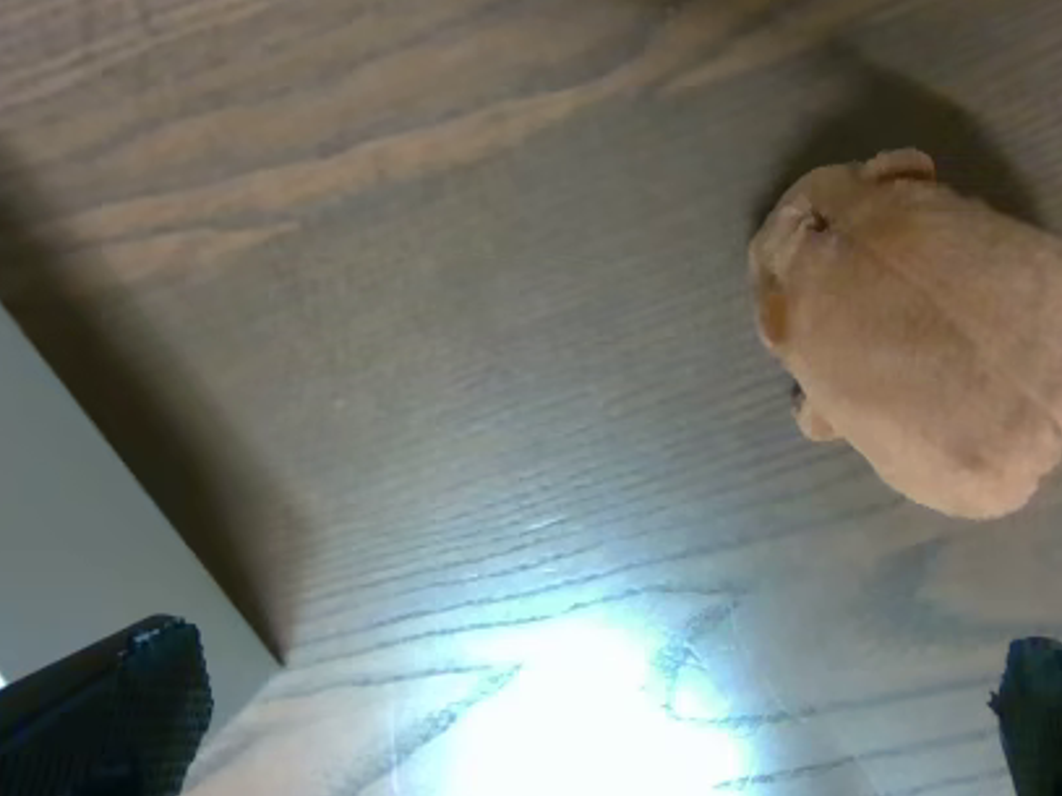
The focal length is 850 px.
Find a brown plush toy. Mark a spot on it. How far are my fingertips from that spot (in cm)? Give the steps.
Where the fingertips would meet: at (593, 696), depth ≈ 9.5 cm
Brown plush toy: at (935, 322), depth ≈ 22.1 cm
Forward = object depth − fingertip depth = 22.1 − 9.5 = 12.6 cm
Right of the fingertips ≈ 8.9 cm
Down from the fingertips ≈ -5.1 cm
Distance = √(forward² + right² + down²) = √(12.6² + 8.9² + (-5.1)²) = 16.2 cm
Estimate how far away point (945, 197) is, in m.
0.23
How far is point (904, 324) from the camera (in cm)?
22.3
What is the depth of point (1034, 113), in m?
0.29
